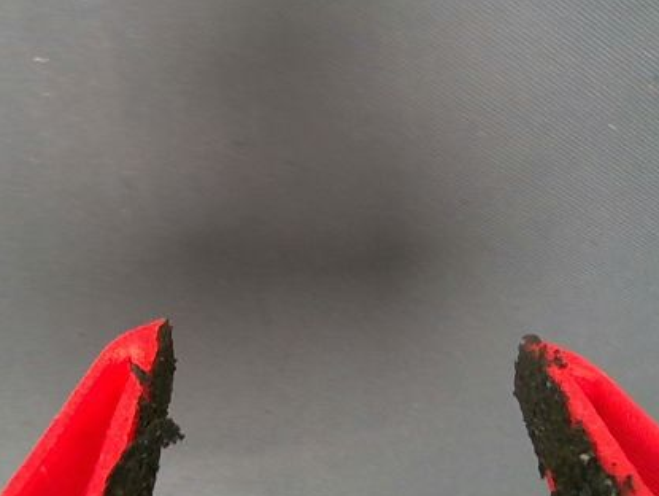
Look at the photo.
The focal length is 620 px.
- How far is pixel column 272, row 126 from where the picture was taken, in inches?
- approximately 7.0 inches
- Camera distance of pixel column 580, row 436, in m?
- approximately 0.079 meters
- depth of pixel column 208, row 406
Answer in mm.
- approximately 220 millimeters
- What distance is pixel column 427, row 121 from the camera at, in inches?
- approximately 7.4 inches
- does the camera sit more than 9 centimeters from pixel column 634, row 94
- yes
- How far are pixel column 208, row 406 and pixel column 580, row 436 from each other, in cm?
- approximately 16.2 centimeters
